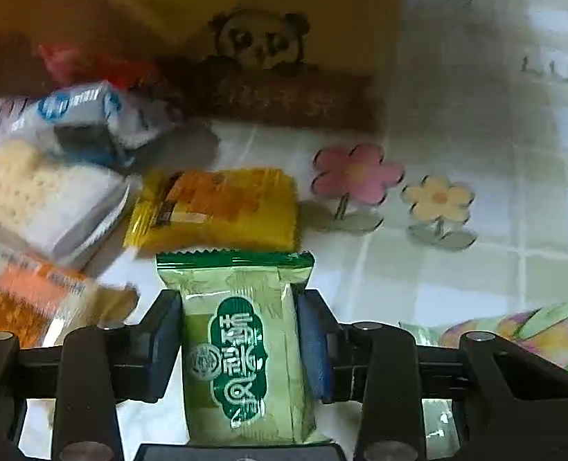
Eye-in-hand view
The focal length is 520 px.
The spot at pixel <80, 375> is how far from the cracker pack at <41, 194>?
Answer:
About 163 millimetres apart.
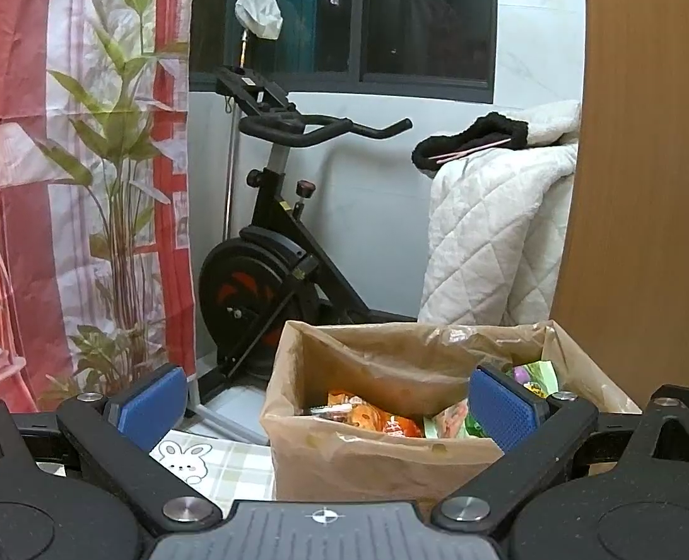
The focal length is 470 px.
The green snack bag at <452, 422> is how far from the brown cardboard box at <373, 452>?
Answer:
About 181 millimetres apart.
